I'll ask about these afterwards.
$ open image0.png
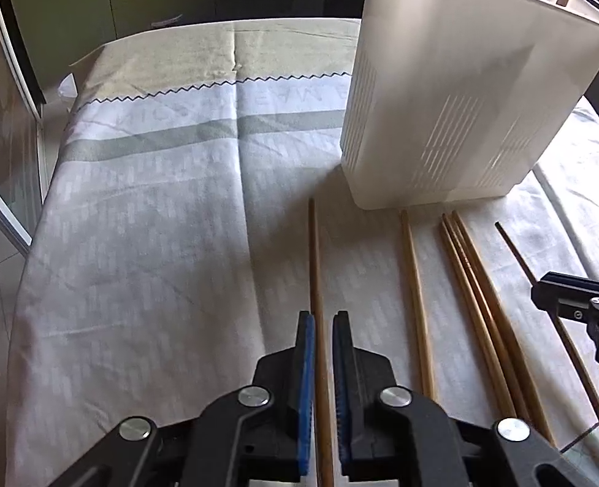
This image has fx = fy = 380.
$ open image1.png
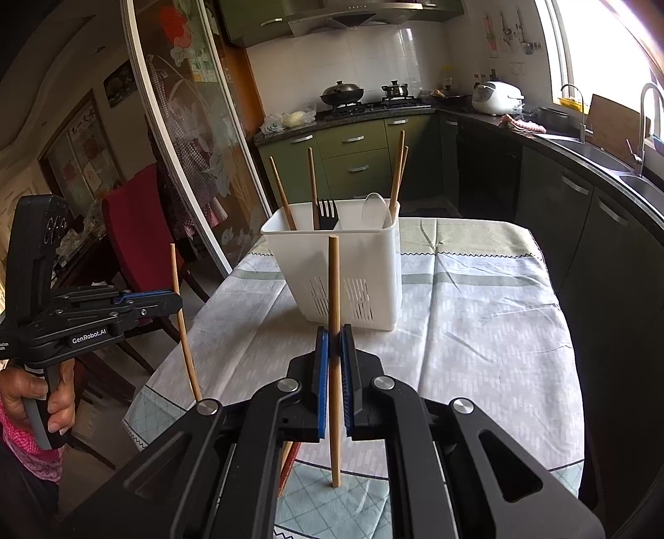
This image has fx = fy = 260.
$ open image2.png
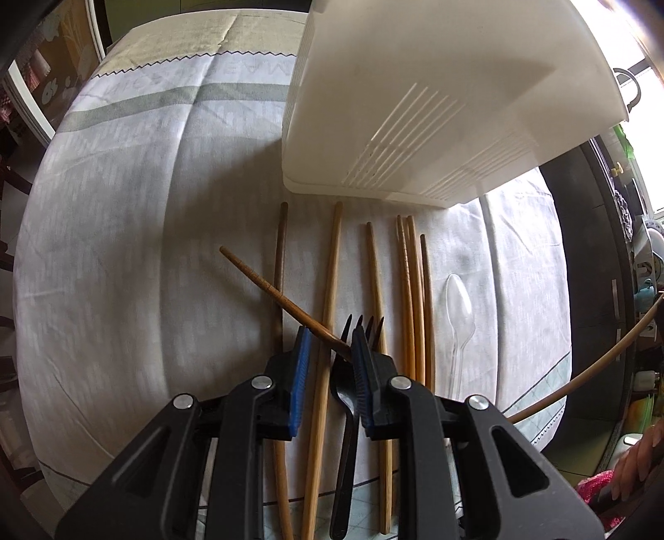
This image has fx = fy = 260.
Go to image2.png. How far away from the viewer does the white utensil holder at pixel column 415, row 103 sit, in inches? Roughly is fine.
The distance between the lens and the white utensil holder at pixel column 415, row 103 is 3 in.
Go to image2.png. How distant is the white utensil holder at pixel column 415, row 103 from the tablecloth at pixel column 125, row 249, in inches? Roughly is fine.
The straight-line distance between the tablecloth at pixel column 125, row 249 and the white utensil holder at pixel column 415, row 103 is 6 in.
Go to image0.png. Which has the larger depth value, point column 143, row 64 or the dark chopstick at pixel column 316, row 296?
For point column 143, row 64 versus the dark chopstick at pixel column 316, row 296, the deeper object is point column 143, row 64.
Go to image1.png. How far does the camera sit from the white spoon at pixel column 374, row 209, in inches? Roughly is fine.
Seen from the camera, the white spoon at pixel column 374, row 209 lies at a depth of 11 in.
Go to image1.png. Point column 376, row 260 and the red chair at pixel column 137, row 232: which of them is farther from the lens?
Of point column 376, row 260 and the red chair at pixel column 137, row 232, the camera is farther from the red chair at pixel column 137, row 232.
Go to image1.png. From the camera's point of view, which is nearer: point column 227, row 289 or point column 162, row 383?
Comparing point column 227, row 289 with point column 162, row 383, the nearer to the camera is point column 162, row 383.
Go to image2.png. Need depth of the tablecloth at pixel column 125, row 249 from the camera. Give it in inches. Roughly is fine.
The estimated depth of the tablecloth at pixel column 125, row 249 from the camera is 4 in.
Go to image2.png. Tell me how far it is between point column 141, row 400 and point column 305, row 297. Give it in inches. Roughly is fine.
The actual distance between point column 141, row 400 and point column 305, row 297 is close to 4 in.
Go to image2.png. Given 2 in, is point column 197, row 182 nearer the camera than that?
Nope.
